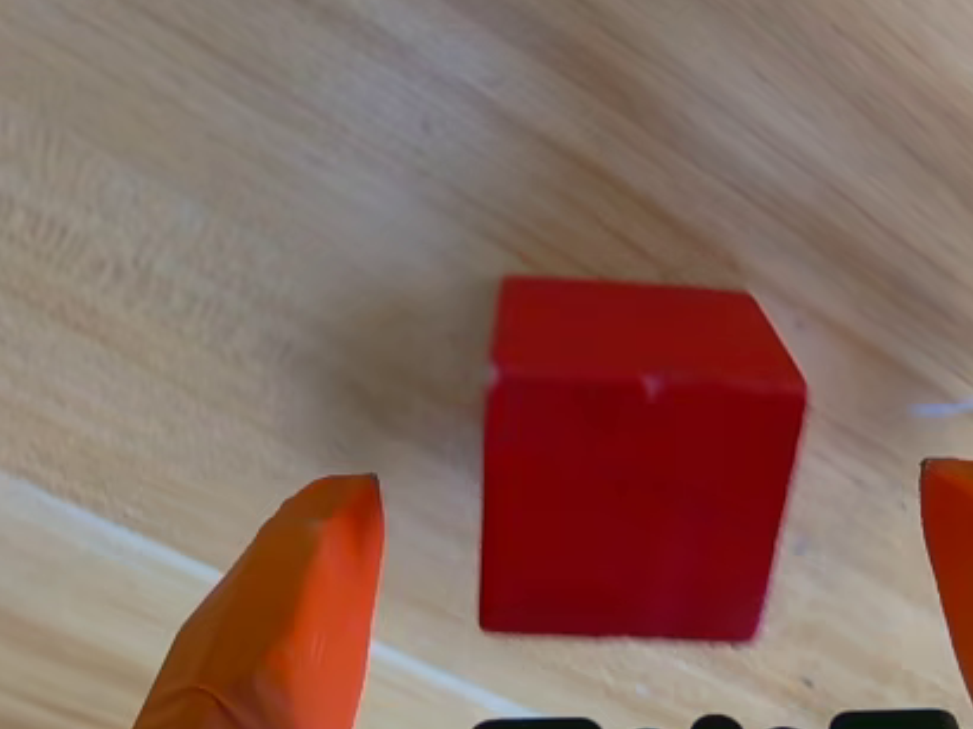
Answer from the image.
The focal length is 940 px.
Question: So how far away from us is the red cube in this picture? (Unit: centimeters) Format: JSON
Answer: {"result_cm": 11.1}

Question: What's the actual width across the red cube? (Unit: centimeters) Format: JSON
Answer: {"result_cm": 3.8}

